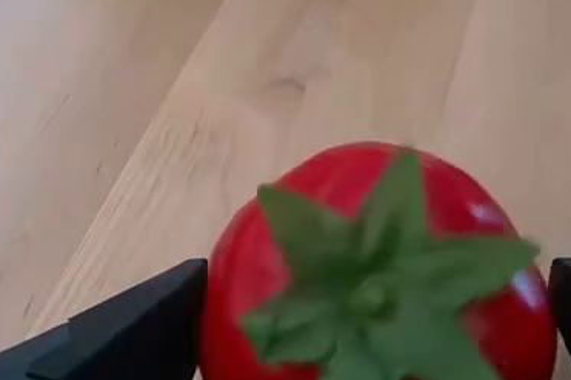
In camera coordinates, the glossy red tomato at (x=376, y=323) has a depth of eight centimetres.
